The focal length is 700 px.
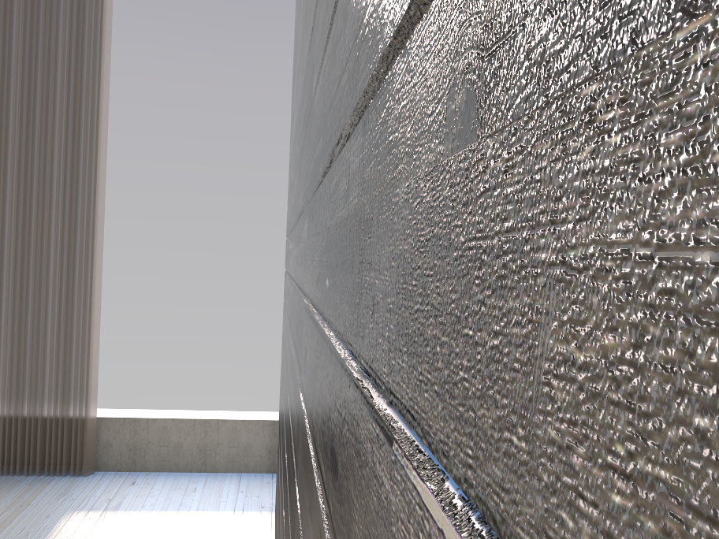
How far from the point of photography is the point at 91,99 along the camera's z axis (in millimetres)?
3214

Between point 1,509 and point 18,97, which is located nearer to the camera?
point 1,509

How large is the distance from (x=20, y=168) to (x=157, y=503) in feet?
5.38

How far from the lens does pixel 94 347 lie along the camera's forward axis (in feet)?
10.7

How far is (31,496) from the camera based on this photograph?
9.68ft

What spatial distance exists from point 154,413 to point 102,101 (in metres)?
1.53

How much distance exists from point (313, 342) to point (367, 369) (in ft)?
1.17

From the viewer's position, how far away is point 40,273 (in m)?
3.21

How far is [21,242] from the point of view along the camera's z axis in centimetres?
319

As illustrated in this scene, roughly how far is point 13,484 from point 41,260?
1008 millimetres

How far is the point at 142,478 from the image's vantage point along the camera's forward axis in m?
3.25

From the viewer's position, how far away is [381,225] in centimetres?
27

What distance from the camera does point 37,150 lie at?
319 cm

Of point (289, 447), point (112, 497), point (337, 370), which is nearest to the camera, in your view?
point (337, 370)

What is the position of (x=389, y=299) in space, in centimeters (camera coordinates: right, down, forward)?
(1, 1, 24)

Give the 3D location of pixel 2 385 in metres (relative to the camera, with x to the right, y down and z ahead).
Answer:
(-1.64, 0.53, 3.19)

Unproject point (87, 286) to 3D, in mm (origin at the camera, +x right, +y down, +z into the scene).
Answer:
(-1270, 79, 3236)

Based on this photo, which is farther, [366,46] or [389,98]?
[366,46]

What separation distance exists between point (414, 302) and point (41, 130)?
341cm

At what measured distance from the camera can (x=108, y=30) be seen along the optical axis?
3.25 meters

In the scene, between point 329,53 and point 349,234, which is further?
point 329,53

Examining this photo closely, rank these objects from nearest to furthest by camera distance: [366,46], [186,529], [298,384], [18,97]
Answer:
[366,46], [298,384], [186,529], [18,97]

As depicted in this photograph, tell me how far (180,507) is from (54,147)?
1722 mm
